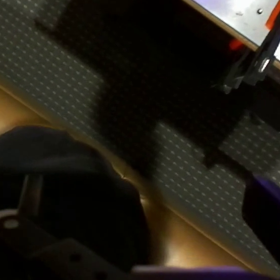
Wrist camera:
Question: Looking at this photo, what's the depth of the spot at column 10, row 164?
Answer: Roughly 43.7 cm.

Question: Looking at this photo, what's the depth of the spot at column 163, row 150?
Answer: Roughly 127.2 cm.

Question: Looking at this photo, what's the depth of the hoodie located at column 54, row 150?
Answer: Roughly 56.5 cm.

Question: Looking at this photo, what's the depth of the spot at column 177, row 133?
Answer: Roughly 126.5 cm.

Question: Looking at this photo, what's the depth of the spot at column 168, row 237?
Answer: Roughly 84.6 cm.

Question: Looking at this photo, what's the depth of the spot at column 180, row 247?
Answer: Roughly 84.6 cm.

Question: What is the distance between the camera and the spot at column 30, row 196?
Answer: The depth is 13.0 cm.

